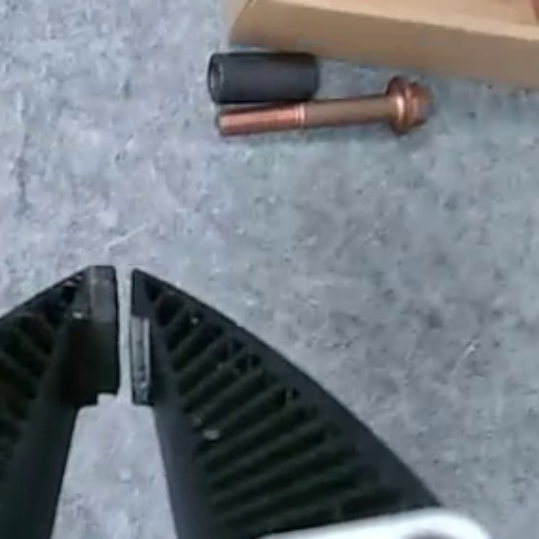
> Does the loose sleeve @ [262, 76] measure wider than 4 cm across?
no
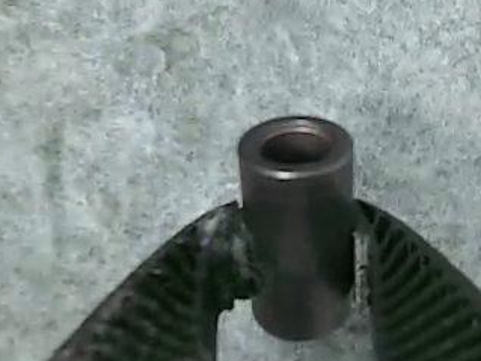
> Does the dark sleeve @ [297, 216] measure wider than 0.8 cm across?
yes
